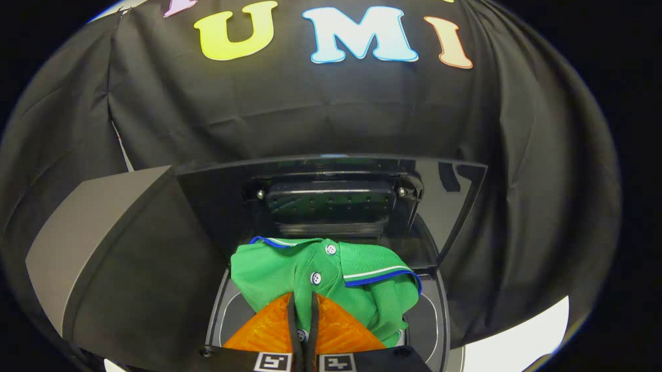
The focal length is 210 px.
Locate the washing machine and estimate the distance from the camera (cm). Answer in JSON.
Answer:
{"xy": [433, 323], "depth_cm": 23.0}

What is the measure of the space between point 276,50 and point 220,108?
0.32m

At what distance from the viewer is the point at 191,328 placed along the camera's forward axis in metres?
0.20

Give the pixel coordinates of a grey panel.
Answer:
(96, 237)

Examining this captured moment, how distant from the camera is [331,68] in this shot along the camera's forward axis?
0.61 m

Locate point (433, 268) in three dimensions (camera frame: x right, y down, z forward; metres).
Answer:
(0.173, 0.149, 0.294)

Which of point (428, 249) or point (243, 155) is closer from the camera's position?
point (428, 249)

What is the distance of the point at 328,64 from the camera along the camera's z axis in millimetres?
604

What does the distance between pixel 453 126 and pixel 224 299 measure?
0.97 metres

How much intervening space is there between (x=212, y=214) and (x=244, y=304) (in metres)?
0.19

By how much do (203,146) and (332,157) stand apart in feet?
2.46

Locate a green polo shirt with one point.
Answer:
[304, 270]

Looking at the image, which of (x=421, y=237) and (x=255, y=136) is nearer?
(x=421, y=237)

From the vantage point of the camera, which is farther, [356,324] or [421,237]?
[421,237]

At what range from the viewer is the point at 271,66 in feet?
1.98

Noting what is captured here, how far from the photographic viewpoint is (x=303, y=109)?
684mm

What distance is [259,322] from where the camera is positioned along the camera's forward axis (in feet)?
0.28

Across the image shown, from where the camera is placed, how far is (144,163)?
0.65m

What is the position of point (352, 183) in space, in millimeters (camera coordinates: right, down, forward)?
(21, -4, 207)

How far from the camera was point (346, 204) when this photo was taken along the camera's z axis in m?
0.22
